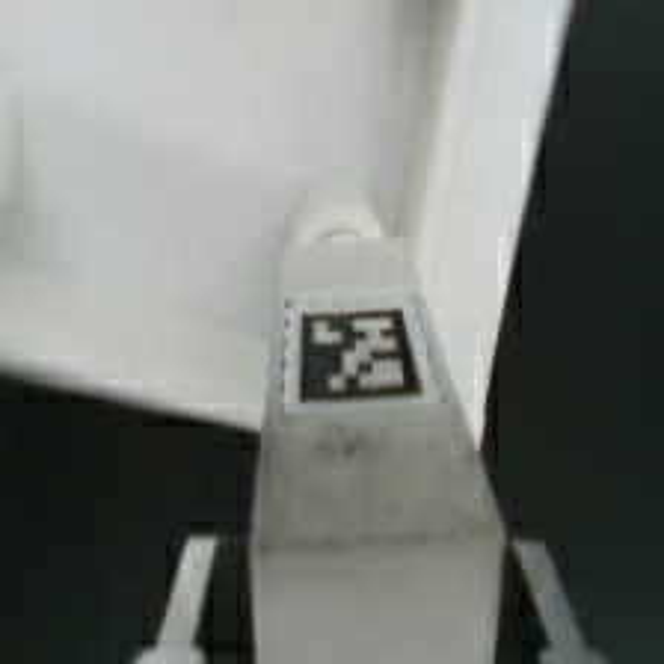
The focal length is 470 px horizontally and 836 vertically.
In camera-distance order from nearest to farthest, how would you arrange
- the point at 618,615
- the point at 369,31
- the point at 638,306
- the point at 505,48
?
the point at 505,48, the point at 369,31, the point at 638,306, the point at 618,615

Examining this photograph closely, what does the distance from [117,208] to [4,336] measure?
1.43 inches

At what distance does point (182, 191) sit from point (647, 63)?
0.490ft

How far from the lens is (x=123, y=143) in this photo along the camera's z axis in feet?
0.467

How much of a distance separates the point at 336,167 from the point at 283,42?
0.086 ft

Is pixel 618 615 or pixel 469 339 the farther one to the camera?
pixel 618 615

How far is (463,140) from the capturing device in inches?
4.79

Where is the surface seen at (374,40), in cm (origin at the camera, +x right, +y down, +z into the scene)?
(1.1, -4.8, 14.0)

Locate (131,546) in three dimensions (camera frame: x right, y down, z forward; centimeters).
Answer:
(-7.6, 4.6, 17.4)

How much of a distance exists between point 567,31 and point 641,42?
0.082ft

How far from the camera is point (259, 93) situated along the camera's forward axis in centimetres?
14.2

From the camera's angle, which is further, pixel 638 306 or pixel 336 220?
pixel 638 306

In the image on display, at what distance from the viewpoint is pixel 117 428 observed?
165 millimetres

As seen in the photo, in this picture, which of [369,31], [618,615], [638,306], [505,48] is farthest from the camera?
[618,615]

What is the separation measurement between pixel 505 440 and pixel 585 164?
60 mm

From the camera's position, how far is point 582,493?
0.181 metres

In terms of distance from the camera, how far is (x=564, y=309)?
0.540ft

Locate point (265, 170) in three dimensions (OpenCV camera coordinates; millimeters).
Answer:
(-22, -28, 146)

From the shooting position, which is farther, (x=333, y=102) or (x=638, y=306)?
(x=638, y=306)

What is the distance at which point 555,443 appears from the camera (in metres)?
0.175

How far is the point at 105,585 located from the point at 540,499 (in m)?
0.166

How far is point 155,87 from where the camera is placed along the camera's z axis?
5.50 inches

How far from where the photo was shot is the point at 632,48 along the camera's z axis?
0.148 meters
